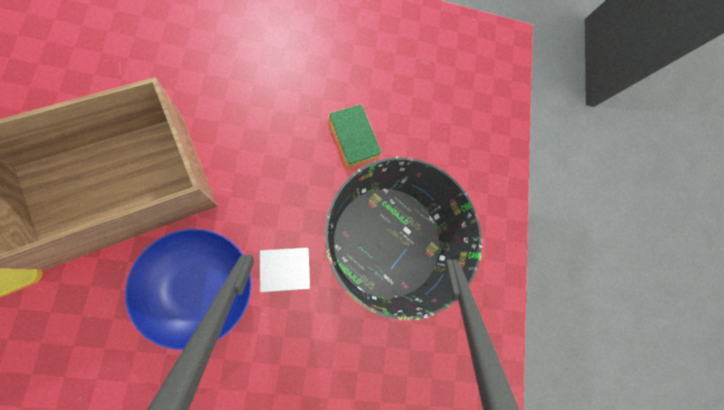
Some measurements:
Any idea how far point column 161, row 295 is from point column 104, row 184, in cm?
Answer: 20.0
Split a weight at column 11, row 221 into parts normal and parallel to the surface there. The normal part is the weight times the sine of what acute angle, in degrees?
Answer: 0
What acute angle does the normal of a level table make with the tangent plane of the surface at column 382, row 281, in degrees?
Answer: 90
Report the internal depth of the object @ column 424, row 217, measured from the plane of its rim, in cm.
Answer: 11.0
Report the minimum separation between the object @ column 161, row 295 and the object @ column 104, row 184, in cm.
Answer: 2.4
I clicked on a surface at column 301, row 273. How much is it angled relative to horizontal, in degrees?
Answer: 0
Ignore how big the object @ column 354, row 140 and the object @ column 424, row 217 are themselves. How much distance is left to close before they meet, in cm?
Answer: 4.1
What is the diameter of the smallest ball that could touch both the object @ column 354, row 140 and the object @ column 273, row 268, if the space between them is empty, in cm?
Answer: 17.2
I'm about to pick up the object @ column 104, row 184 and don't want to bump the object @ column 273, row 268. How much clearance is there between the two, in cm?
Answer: 12.0
